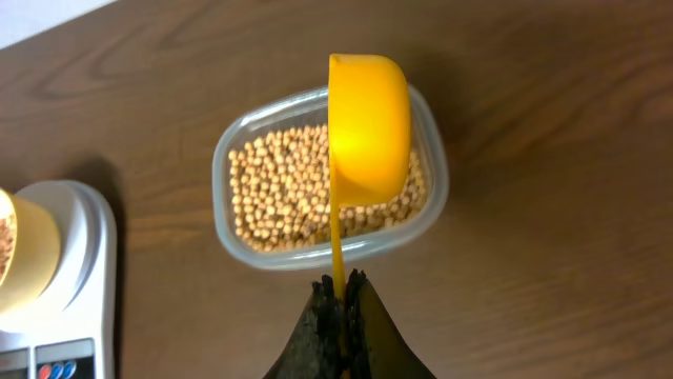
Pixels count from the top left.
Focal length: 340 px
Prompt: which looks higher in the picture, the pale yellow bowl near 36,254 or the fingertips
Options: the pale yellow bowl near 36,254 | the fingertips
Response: the pale yellow bowl near 36,254

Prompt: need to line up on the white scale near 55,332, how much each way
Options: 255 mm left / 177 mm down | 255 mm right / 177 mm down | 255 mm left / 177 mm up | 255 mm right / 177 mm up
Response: 255 mm left / 177 mm down

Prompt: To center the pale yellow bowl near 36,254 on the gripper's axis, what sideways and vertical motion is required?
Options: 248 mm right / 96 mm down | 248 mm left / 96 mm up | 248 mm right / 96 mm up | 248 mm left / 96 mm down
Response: 248 mm left / 96 mm down

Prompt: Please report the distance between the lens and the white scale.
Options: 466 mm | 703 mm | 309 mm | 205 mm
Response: 309 mm

